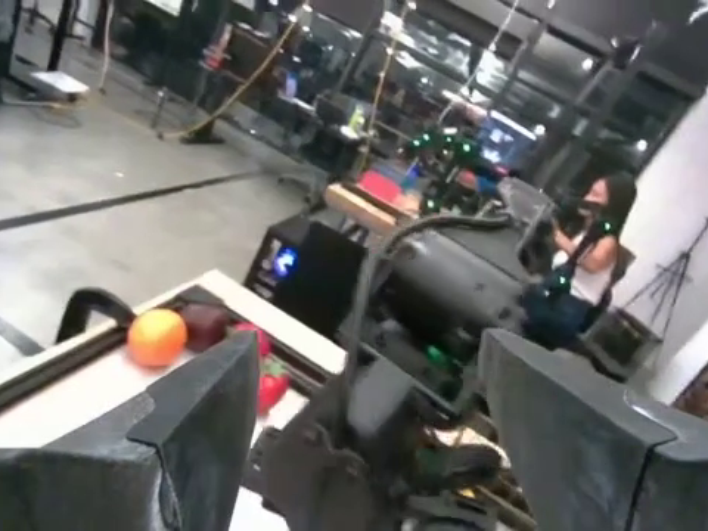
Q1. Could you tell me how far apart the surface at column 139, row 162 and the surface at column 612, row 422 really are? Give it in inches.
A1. 152.5 inches

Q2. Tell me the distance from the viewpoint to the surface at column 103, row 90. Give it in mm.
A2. 4505 millimetres

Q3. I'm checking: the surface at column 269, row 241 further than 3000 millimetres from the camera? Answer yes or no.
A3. no

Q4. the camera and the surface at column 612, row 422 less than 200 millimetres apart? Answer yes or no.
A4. yes

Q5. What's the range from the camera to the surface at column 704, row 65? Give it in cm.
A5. 385.2 centimetres

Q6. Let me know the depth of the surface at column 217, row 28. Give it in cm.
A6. 428.3 centimetres

